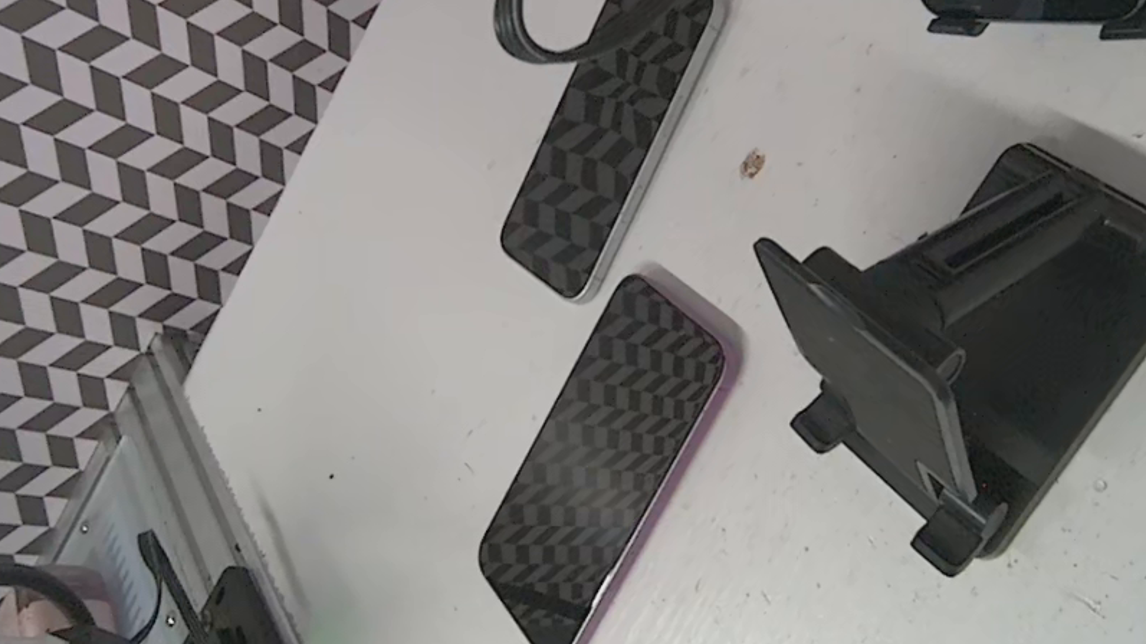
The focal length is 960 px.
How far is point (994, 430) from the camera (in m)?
0.305
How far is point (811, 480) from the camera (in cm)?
34.7
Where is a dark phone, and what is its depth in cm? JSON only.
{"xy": [643, 384], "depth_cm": 39.9}
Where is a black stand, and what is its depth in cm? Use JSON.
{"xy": [1017, 270], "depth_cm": 27.1}
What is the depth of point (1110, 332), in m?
0.292
